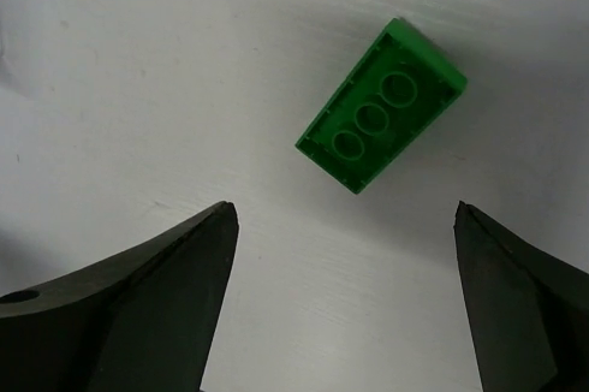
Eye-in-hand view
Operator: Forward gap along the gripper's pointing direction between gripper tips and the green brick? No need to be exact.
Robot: approx. 4 cm
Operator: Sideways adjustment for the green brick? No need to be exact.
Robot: right by 2 cm
